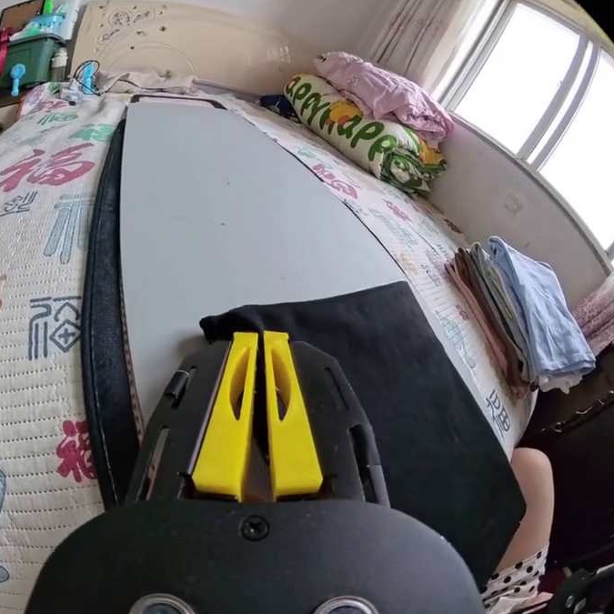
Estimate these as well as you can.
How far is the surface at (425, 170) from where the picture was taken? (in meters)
1.54 m
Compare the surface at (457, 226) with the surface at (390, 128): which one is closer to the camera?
the surface at (390, 128)
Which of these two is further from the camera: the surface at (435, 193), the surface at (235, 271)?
the surface at (435, 193)
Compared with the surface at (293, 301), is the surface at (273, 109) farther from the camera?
yes
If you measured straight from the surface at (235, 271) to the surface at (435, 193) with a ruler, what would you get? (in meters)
1.92 m
